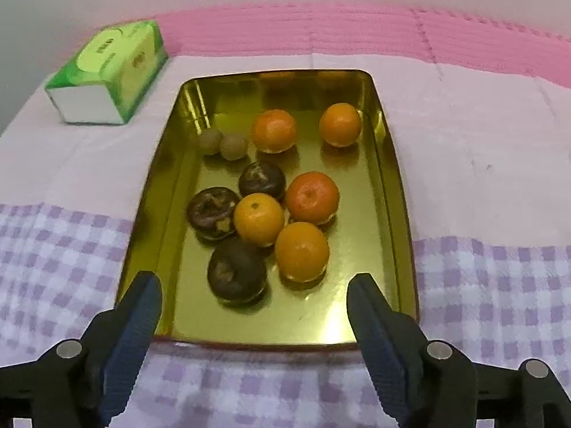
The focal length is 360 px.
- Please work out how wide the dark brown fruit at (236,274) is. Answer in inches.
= 1.5
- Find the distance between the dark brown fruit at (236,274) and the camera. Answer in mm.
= 228
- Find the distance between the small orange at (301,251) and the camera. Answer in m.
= 0.226
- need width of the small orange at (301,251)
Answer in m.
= 0.036
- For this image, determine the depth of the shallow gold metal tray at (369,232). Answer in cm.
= 26.2
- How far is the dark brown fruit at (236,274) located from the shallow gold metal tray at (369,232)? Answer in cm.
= 10.7
